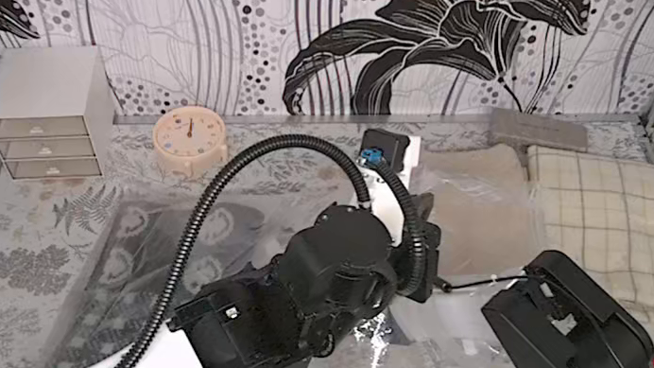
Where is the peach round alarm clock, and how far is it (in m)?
(190, 141), 1.174 m
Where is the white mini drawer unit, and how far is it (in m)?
(48, 110), 1.065 m
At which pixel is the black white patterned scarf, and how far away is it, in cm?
(153, 240), 90.4 cm
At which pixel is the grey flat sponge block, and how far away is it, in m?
(516, 128), 1.181 m
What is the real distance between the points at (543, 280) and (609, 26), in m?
0.69
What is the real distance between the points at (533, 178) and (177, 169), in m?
0.58
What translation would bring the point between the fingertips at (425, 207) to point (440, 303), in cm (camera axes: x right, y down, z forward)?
1.8, 9.5, 1.8
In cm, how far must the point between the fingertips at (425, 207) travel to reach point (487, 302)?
10.7
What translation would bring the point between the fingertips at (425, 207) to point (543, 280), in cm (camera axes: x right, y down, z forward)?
9.8, 6.4, -4.2
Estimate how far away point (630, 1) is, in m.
1.10
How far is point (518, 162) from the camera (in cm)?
111.5
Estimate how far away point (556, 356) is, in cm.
55.9
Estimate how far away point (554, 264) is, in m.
0.60
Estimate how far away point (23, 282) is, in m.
1.03
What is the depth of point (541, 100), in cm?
125.3
